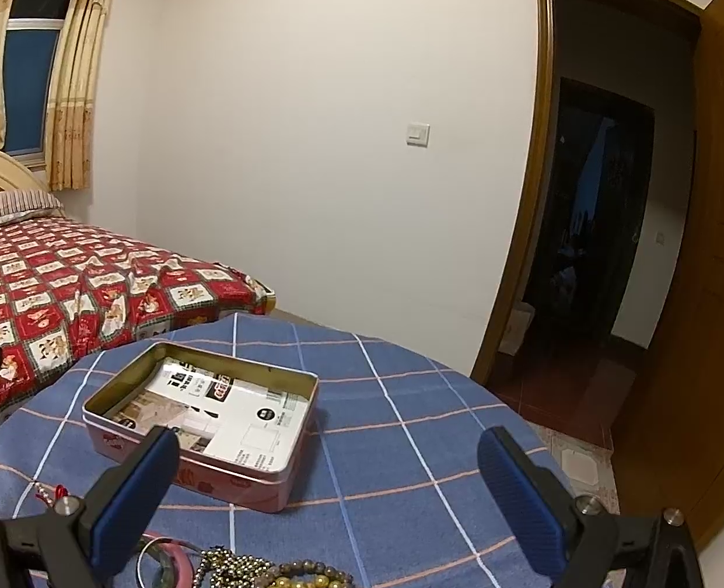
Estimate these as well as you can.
Verify: the spot at pixel 439,338 has smaller depth from the camera than the spot at pixel 219,499. Answer yes or no.
no

Which sits in front relative to the camera, the spot at pixel 332,375 or the spot at pixel 601,296?
spot at pixel 332,375

which is nearer, the spot at pixel 188,230 or the spot at pixel 280,499
spot at pixel 280,499

Work out how far the spot at pixel 52,206 is from the camera's viewpoint. Report lengths in feet.
4.4

need distance the spot at pixel 219,499 to the spot at pixel 439,338
Report lengths in feet.
4.4

